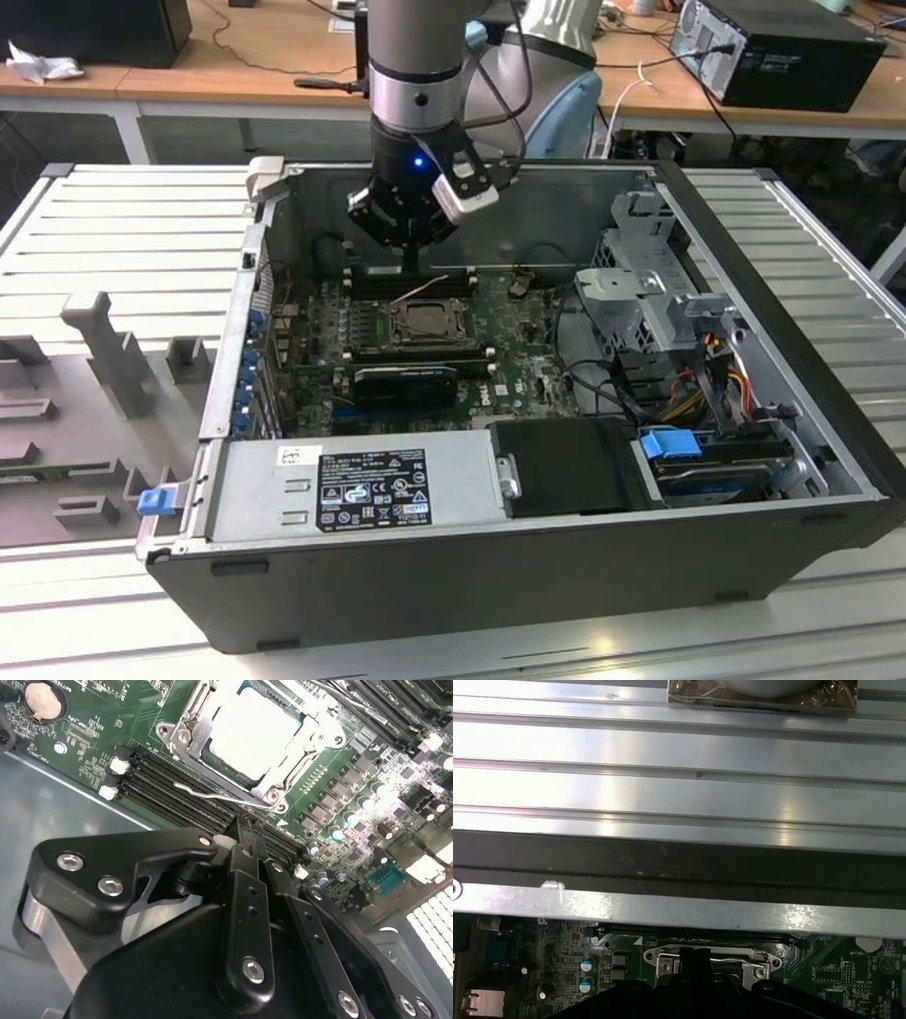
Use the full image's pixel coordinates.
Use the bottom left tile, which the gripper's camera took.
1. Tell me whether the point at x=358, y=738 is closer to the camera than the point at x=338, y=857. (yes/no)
Yes
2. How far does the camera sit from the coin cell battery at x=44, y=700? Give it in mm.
The depth is 161mm.
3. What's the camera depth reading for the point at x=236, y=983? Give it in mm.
58mm.
